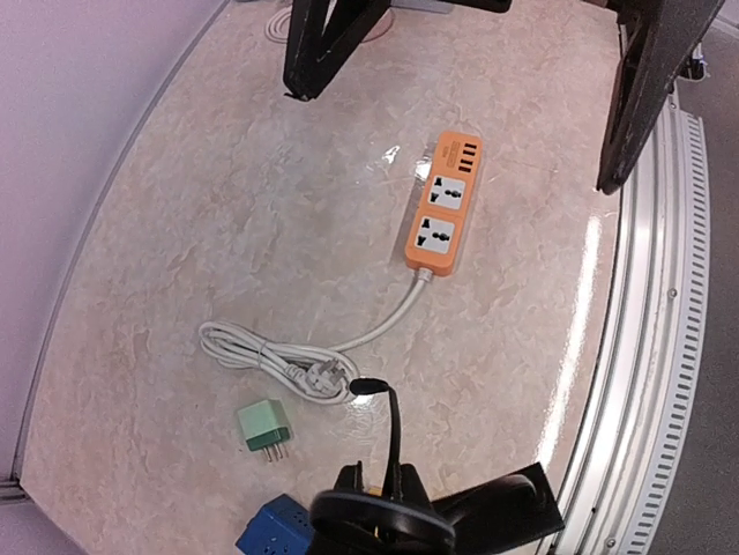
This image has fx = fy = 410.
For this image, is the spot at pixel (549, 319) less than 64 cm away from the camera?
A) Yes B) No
A

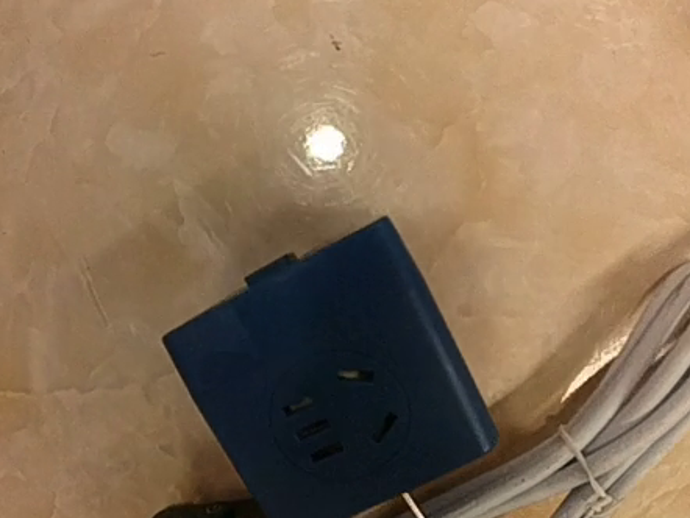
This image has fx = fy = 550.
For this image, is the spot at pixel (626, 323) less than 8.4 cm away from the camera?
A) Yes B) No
B

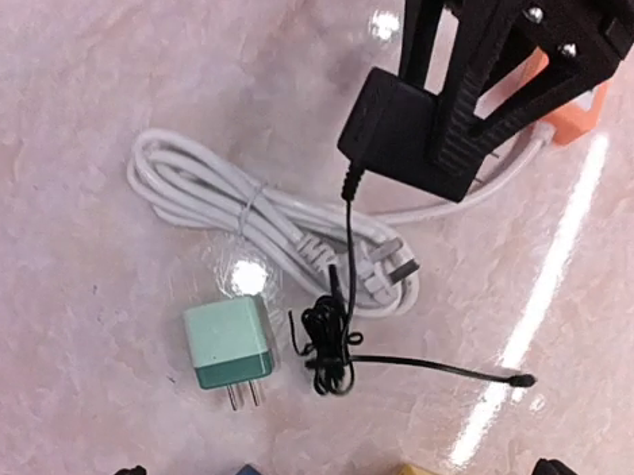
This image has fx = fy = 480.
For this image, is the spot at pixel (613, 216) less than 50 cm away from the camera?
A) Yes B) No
A

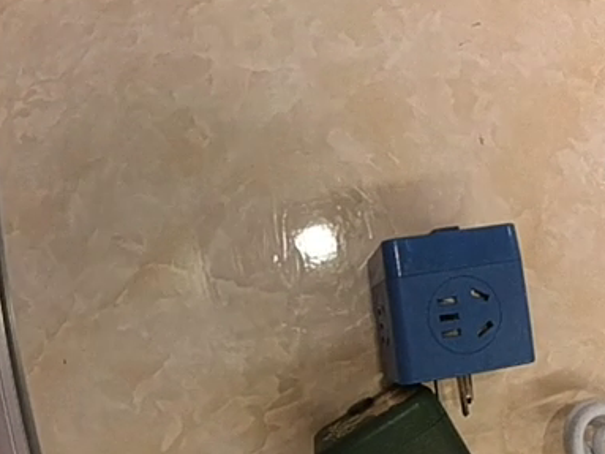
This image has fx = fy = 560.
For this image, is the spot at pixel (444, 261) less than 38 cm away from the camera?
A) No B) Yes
B

